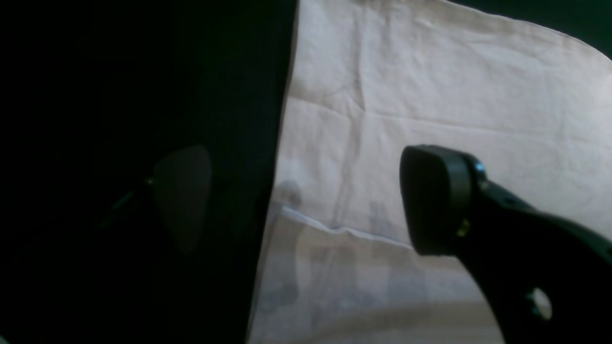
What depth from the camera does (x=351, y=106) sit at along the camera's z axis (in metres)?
0.227

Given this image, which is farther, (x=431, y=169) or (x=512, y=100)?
(x=512, y=100)

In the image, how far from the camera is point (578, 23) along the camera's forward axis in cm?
25.0

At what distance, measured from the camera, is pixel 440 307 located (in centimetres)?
23.8

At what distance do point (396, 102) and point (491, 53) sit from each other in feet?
0.344

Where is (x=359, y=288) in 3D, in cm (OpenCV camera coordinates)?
(4.3, 10.2, 23.1)

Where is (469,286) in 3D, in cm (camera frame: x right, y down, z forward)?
(14.8, 10.4, 24.1)

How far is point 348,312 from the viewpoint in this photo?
230mm

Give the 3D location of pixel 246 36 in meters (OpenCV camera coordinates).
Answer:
(-0.054, -0.115, 0.215)

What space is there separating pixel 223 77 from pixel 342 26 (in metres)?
0.111

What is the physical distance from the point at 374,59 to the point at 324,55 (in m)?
0.044

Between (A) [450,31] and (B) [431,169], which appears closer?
(B) [431,169]

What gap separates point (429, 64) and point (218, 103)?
0.620 ft

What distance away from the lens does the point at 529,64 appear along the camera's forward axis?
24.5 centimetres

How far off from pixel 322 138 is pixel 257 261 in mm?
119

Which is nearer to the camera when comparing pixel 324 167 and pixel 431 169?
pixel 431 169

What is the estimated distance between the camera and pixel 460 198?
0.069m

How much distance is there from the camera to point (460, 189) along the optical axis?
69mm

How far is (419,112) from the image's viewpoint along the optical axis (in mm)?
235

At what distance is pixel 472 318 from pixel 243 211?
233mm

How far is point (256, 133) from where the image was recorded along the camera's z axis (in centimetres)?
21.8
